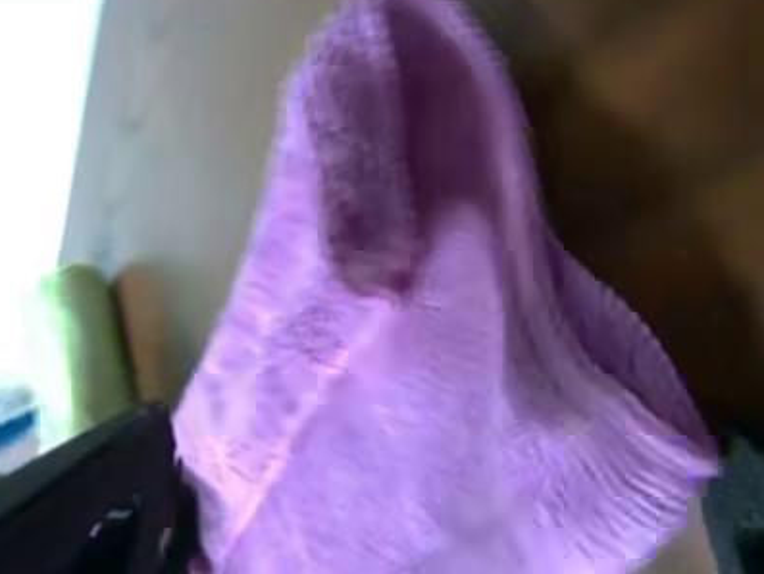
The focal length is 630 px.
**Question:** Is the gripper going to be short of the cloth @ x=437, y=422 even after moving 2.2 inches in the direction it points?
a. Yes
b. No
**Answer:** b. No

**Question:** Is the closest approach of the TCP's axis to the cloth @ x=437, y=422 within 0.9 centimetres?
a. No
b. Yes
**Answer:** a. No

